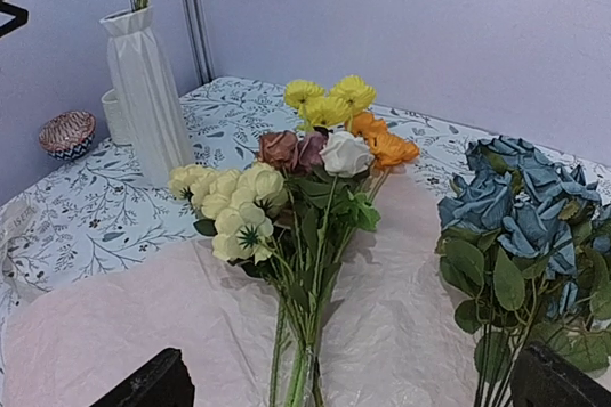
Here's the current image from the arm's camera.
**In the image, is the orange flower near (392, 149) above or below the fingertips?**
above

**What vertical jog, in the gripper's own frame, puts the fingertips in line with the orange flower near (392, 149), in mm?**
93 millimeters down

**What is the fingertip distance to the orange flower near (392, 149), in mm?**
407 millimeters

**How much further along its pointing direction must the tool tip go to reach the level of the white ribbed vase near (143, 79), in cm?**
35.7 centimeters

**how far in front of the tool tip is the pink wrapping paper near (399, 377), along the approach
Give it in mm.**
114 millimeters

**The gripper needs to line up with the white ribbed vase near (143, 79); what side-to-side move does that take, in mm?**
241 millimeters left

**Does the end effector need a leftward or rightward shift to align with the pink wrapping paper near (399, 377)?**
right

